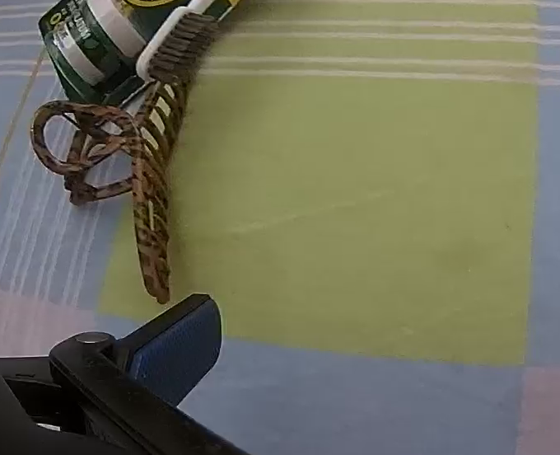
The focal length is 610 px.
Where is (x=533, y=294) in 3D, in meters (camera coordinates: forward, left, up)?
(0.177, -0.076, -0.022)

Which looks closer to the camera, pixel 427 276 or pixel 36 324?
pixel 427 276

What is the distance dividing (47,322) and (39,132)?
71 millimetres

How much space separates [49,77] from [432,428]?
0.219 m

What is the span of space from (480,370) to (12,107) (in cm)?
23.0

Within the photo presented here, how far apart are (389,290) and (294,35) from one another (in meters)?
0.107

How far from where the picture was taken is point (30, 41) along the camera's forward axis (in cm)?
28.1

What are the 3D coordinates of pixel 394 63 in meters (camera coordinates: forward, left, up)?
(0.215, -0.041, 0.060)

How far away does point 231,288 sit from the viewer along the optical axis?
0.207m

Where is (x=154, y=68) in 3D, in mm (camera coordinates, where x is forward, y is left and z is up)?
(202, 44, 52)

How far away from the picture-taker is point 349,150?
0.210 meters

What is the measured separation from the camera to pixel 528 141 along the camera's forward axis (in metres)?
0.191

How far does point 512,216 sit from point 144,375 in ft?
0.429

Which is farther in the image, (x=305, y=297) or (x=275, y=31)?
(x=275, y=31)

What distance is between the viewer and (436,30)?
214mm

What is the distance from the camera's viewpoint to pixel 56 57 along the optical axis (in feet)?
0.757

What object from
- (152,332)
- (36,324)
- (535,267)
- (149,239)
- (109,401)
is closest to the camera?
(109,401)

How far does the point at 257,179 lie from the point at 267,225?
0.70 inches

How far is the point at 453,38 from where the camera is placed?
0.694 ft

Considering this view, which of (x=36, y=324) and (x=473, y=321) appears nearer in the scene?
(x=473, y=321)

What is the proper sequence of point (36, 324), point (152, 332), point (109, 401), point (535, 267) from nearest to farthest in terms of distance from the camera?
point (109, 401) < point (152, 332) < point (535, 267) < point (36, 324)

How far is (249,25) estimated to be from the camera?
0.240 metres

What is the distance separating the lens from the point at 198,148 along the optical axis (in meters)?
0.229
